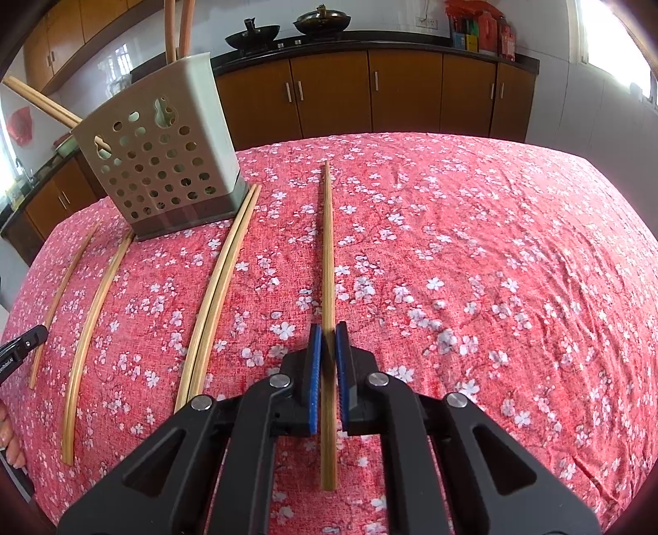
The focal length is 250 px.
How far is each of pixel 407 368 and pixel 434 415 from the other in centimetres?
5.7

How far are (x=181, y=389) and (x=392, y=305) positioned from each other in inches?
5.15

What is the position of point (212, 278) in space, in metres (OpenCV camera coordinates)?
(-0.079, 0.007, 0.162)

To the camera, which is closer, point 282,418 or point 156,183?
point 282,418

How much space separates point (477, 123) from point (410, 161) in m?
1.476

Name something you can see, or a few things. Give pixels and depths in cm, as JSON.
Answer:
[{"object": "table", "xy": [493, 246], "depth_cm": 16.2}]

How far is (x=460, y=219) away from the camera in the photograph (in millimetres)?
185

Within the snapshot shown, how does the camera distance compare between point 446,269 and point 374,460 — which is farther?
point 446,269

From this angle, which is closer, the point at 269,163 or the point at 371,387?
the point at 371,387

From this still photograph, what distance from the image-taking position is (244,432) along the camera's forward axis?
51 mm

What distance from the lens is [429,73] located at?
3.205 ft

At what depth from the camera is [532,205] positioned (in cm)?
19.3

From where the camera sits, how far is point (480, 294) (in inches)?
5.43

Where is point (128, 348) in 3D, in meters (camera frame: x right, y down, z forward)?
(-0.145, 0.058, 0.134)

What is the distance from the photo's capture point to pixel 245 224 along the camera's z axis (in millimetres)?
198

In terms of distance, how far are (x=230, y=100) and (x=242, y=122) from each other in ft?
0.473

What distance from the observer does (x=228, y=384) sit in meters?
0.119

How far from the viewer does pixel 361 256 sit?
16.9 centimetres
